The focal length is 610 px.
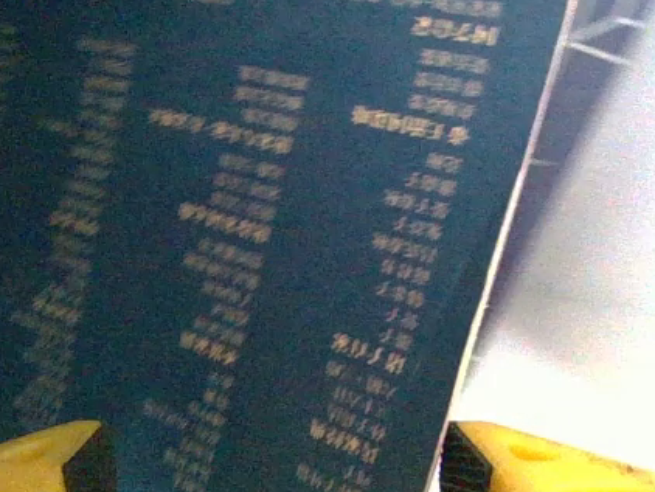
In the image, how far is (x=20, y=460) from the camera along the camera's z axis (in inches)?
2.96

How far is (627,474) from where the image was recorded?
0.076m

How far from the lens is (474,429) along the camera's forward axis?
0.088 meters

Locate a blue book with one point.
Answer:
(242, 152)

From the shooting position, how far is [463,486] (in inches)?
3.42

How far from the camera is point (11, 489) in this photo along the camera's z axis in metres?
0.068

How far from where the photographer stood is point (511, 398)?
0.147m

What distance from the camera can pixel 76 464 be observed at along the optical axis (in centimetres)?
7.8
